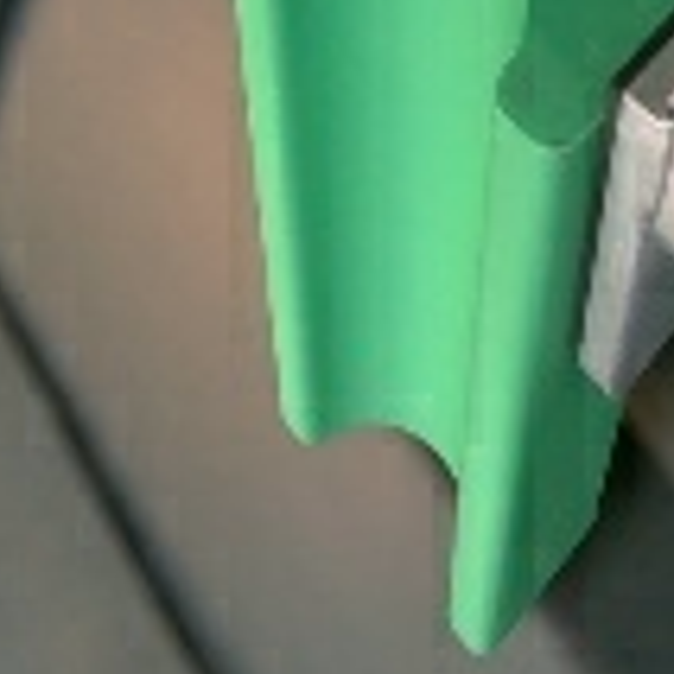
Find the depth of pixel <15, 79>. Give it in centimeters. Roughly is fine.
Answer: 37
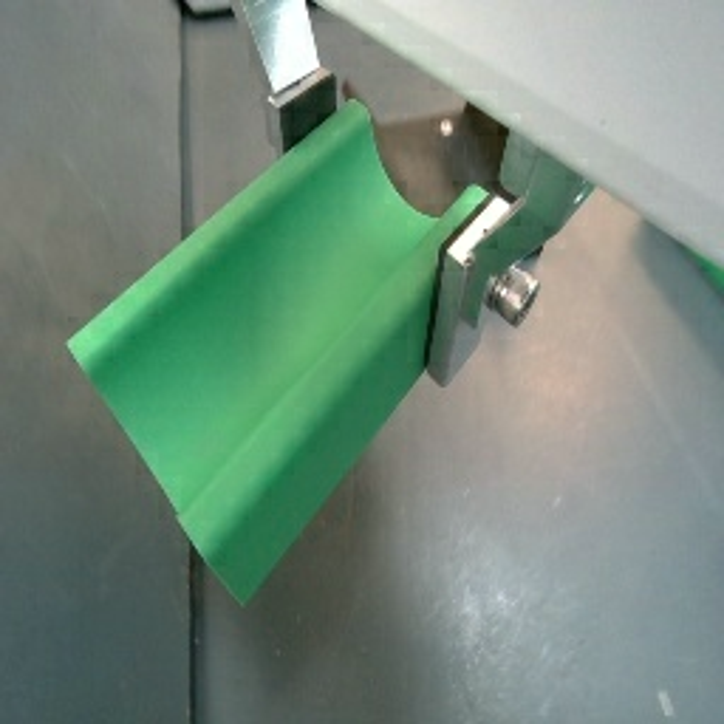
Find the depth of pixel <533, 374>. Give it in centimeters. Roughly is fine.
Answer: 25
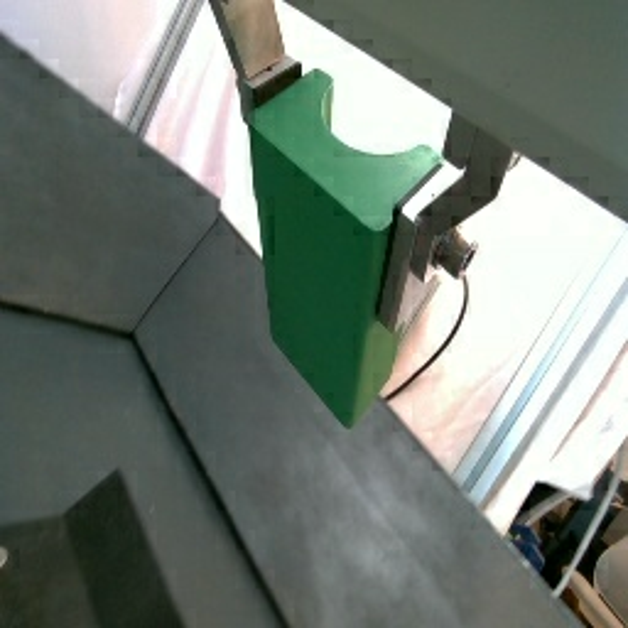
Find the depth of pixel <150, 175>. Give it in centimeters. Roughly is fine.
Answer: 53
